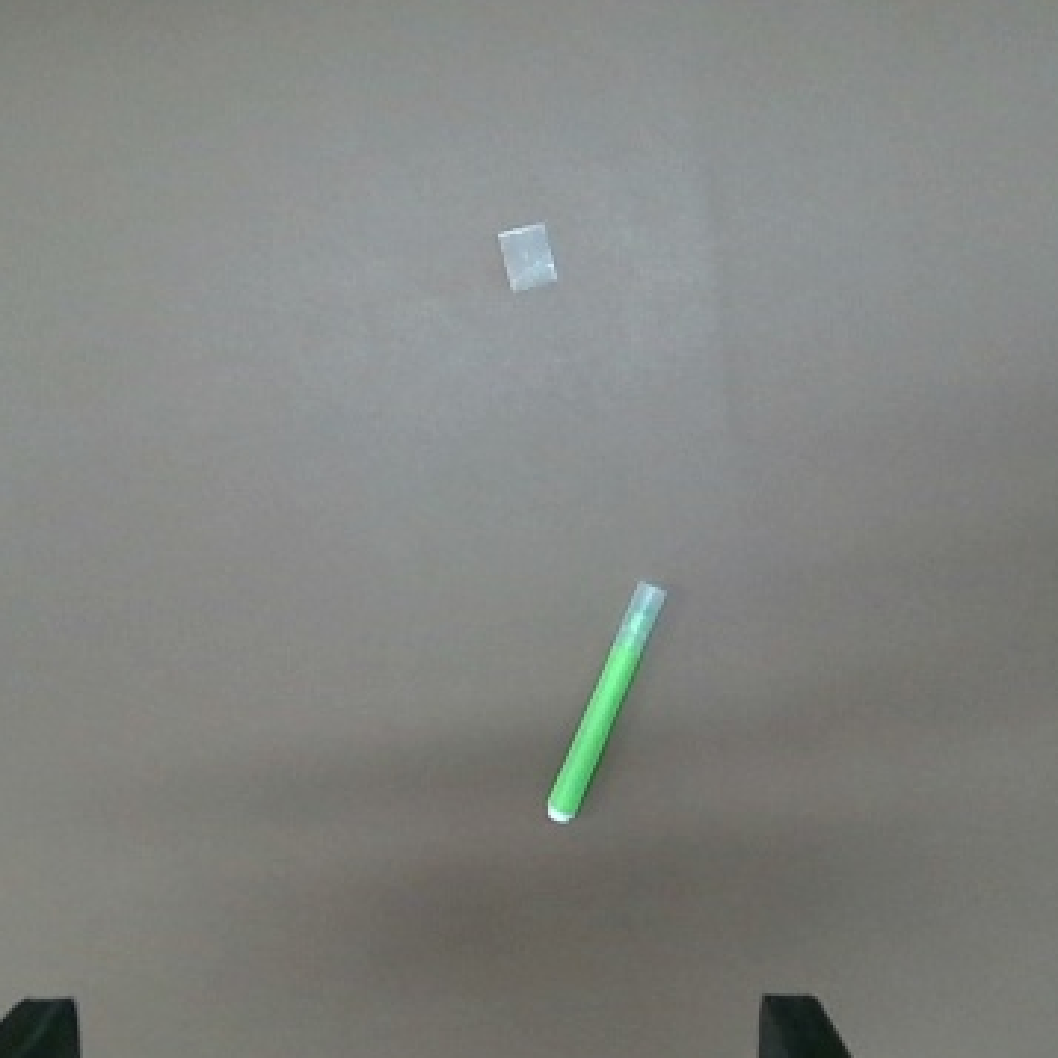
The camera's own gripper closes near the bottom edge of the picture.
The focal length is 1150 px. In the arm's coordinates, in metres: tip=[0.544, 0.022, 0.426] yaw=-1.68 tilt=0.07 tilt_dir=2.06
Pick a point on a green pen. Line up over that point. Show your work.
Green pen: pixel (620, 665)
Spot straight below the gripper: (521, 603)
Error right in the picture ≈ 0.051 m
Error up in the picture ≈ -0.031 m
Picture right, in the arm's axes = (cos(yaw), sin(yaw)) = (cos(-1.68), sin(-1.68)) = (-0.109, -0.994)
Picture up, in the arm's axes = (-sin(yaw), cos(yaw)) = (0.994, -0.109)
Move = error right * picture right + error up * picture up = 0.051 * (-0.109, -0.994) + (-0.031) * (0.994, -0.109) = (-0.036, -0.047) m
New position = tip + move = (0.544, 0.022) + (-0.036, -0.047) = (0.508, -0.025) m
Distance to move = sqrt((-0.036)^2 + (-0.047)^2) = 0.059 m
Lined up already (within 0.02 m)? 0.059 >= 0.02, so no
